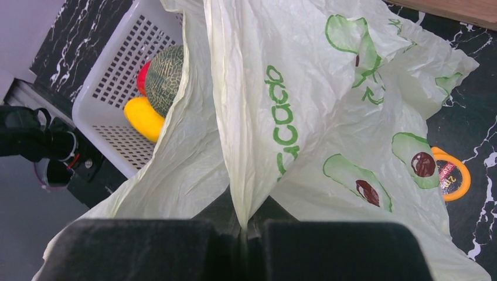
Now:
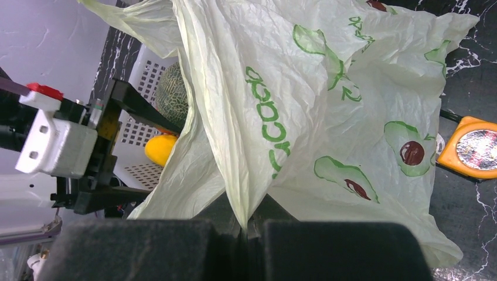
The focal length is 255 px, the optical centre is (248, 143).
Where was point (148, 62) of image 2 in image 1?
[141, 16]
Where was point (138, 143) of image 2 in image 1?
[110, 101]
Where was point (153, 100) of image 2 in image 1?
[137, 60]
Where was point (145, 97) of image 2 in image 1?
[129, 54]
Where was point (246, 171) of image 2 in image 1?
moved
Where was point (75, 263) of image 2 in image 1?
on the gripper
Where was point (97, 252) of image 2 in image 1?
on the gripper
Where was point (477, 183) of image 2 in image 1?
hidden
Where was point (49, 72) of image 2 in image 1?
out of view
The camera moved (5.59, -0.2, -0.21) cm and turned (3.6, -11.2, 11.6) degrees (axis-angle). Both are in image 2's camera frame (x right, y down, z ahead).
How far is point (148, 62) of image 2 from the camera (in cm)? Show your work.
Match in image 1: (141, 16)
Lens distortion: small
Corrected for the turn = (141, 16) rotated by (-3.6, 11.2, -11.6) degrees = (178, 60)
Shift in x = 178 - 148 = 30 px
Pixels from centre = 178 - 248 = -70 px
Depth = (focal length * move right - pixels from centre * move ahead) / shift = (255 * 5.59 - (-70) * (-0.21)) / 30 = (1425.45 - 14.7) / 30 = 1410.75 / 30 = 47.0 cm
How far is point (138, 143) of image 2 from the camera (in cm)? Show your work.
Match in image 1: (110, 101)
Lens distortion: small
Corrected for the turn = (110, 101) rotated by (-3.6, 11.2, -11.6) degrees = (166, 141)
Shift in x = 166 - 138 = 28 px
Pixels from centre = 166 - 248 = -82 px
Depth = (focal length * move right - pixels from centre * move ahead) / shift = (255 * 5.59 - (-82) * (-0.21)) / 28 = (1425.45 - 17.22) / 28 = 1408.23 / 28 = 50.3 cm
